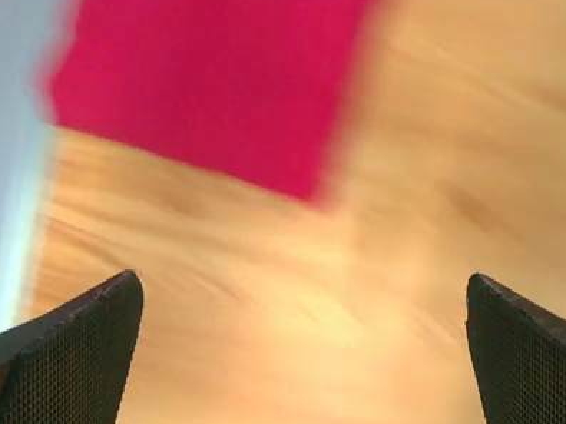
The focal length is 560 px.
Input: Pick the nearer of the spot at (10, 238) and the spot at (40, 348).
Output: spot at (40, 348)
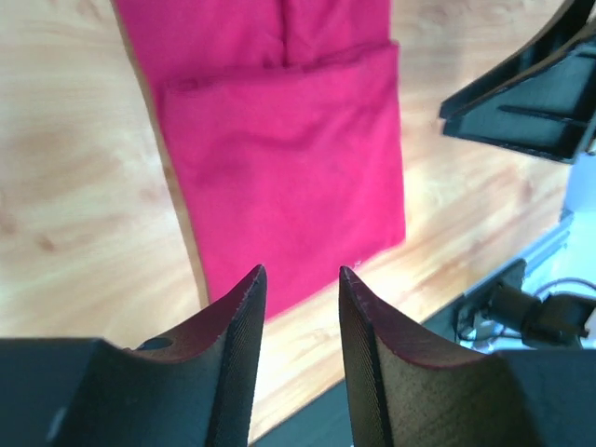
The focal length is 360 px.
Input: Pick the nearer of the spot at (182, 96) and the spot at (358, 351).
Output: spot at (358, 351)
